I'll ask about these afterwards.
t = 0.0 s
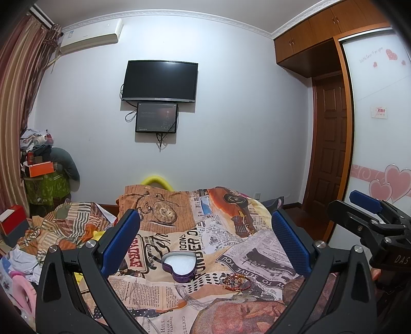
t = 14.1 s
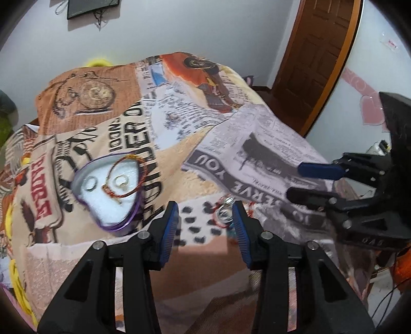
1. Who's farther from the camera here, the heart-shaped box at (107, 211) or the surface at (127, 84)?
the surface at (127, 84)
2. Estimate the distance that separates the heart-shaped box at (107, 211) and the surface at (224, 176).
14 centimeters
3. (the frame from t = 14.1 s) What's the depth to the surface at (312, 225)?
14 centimeters
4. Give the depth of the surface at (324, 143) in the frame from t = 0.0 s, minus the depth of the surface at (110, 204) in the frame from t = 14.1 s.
153 centimeters
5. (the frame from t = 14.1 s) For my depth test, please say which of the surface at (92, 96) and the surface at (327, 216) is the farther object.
the surface at (92, 96)
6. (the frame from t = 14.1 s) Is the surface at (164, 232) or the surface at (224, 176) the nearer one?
the surface at (164, 232)
